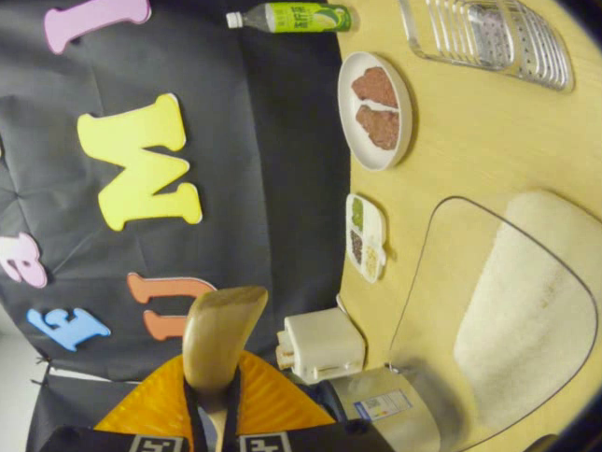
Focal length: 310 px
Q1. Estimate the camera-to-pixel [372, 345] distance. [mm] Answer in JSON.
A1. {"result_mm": 610}

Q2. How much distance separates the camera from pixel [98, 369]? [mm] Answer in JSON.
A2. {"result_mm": 913}

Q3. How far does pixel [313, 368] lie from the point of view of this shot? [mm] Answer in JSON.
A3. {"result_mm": 555}

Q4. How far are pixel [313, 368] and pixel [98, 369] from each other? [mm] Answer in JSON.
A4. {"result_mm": 973}

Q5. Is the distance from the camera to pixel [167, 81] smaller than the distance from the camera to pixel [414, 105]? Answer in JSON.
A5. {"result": false}

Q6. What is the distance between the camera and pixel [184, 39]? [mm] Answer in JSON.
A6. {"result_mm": 515}

